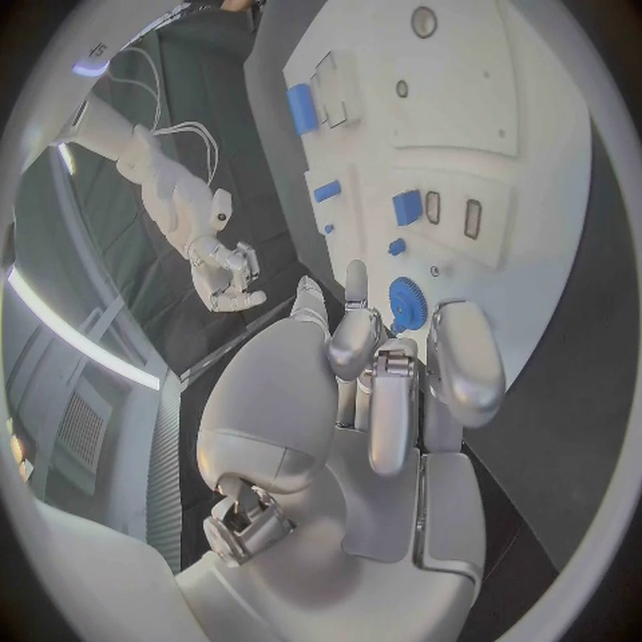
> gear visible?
yes
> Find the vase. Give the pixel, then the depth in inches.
no vase visible
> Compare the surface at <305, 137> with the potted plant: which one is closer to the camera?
no potted plant visible
